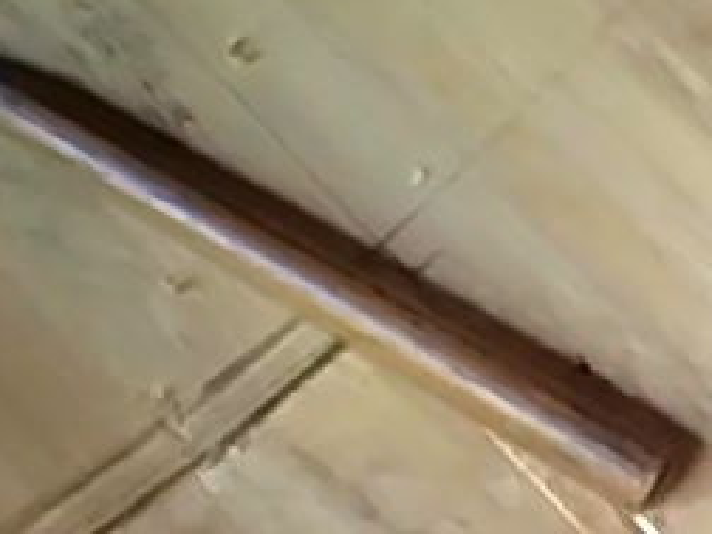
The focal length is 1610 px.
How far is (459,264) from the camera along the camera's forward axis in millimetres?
351

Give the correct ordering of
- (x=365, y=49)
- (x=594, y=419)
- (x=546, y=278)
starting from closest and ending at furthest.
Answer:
(x=594, y=419) → (x=546, y=278) → (x=365, y=49)

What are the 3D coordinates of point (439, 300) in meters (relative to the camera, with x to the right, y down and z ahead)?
(0.018, 0.007, 0.343)

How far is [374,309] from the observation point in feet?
1.091

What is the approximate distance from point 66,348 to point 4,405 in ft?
0.063

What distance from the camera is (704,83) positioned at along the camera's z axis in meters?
0.362

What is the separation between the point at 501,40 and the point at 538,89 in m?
0.017

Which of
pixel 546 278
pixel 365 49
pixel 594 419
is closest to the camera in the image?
pixel 594 419

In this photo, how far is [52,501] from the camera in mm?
316

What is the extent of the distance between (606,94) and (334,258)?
7.5 centimetres

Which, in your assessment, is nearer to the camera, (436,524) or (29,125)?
(436,524)

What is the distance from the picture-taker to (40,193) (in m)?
0.361

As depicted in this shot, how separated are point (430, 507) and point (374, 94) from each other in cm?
10.2

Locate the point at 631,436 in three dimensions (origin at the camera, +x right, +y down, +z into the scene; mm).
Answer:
(54, 33, 314)

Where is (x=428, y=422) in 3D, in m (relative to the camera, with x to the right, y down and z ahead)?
(0.015, 0.032, 0.333)

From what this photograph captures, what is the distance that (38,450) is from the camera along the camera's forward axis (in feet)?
1.052

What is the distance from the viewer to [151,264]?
1.151 feet

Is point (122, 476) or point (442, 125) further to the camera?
point (442, 125)

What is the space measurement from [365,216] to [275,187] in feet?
0.071

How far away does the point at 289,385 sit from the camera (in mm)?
338

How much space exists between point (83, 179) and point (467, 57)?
9.1 cm

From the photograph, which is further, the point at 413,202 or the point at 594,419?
the point at 413,202

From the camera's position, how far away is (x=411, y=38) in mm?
378
